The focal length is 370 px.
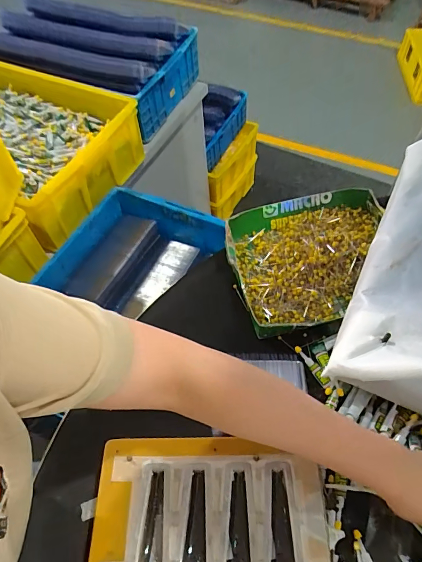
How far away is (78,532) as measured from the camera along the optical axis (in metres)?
0.364

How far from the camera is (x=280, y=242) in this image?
0.577 m

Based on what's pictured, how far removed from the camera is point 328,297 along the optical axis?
52.5 cm

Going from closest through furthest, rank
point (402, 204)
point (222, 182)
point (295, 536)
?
point (295, 536) → point (402, 204) → point (222, 182)

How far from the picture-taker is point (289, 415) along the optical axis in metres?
0.292

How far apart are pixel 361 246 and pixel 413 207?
3.18 inches

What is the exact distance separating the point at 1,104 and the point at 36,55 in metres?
0.166

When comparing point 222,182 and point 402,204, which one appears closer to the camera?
point 402,204

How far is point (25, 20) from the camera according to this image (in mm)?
1227

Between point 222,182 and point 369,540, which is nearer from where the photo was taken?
point 369,540

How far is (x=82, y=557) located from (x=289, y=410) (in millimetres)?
273

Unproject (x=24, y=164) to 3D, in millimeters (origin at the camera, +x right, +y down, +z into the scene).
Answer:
(-399, -235, 888)

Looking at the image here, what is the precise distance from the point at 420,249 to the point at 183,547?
43.3cm

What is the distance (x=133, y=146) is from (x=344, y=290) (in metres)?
0.674

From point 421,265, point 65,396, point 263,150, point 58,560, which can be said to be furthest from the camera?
point 263,150

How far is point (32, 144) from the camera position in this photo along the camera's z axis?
92.9 centimetres

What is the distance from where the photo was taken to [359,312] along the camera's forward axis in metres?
0.424

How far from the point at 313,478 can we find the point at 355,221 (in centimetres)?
41.0

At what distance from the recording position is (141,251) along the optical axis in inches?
36.07

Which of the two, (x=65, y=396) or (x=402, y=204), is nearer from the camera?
(x=65, y=396)

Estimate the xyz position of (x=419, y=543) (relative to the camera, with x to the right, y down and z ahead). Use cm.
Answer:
(21.8, 27.4, 33.2)

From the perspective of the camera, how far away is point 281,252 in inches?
21.97

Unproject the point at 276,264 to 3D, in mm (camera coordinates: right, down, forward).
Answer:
(99, -17, 550)
